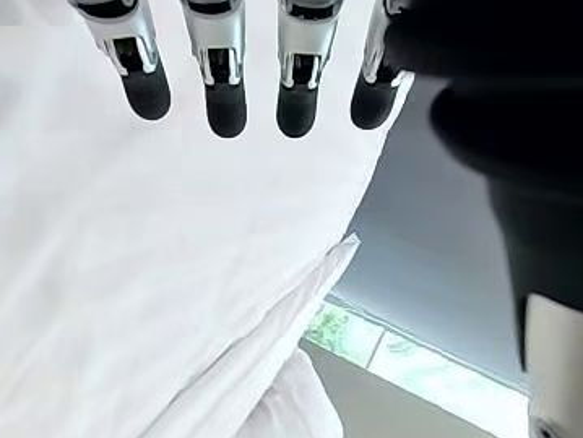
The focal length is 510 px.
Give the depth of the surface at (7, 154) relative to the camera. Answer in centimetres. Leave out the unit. 19.9
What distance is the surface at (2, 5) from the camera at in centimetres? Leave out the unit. 17.4
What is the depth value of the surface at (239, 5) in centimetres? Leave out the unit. 12.7
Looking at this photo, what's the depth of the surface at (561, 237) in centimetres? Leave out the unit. 6.6
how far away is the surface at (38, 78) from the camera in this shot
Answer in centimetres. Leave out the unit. 19.8
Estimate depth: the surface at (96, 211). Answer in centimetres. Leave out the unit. 26.6
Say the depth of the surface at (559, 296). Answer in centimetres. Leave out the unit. 7.1
